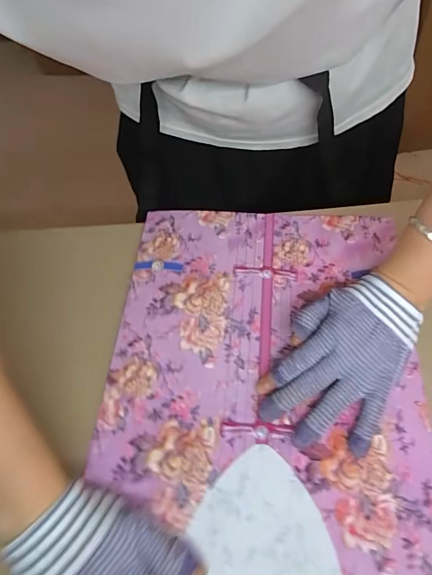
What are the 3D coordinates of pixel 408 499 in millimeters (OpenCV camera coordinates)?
(148, 161, 311)

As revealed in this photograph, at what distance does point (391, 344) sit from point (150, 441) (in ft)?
0.72

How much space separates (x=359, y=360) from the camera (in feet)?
1.12

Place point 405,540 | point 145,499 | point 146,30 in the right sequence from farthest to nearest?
point 145,499
point 405,540
point 146,30

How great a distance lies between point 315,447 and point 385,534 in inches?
2.96

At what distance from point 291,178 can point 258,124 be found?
11.5 centimetres

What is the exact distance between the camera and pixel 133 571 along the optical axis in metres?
0.29

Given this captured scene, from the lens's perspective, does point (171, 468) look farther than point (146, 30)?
Yes

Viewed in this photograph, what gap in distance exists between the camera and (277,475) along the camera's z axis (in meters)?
0.33

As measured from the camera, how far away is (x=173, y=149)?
0.47m

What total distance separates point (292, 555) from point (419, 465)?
11.9cm

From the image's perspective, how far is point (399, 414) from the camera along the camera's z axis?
1.125 ft

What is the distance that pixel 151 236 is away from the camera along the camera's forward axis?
1.510ft

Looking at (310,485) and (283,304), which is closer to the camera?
(310,485)

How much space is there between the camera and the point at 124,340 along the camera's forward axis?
402mm

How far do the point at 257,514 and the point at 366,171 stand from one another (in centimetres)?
41.3

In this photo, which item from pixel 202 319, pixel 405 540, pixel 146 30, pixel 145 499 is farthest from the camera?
pixel 202 319

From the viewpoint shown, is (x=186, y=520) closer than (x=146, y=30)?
No

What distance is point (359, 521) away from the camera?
30.8 centimetres

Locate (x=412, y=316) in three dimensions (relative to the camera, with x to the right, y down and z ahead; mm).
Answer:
(176, 24, 353)

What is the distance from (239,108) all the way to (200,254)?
0.15m

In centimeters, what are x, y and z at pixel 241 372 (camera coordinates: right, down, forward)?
(2.5, 7.6, 37.7)

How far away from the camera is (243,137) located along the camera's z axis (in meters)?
0.44
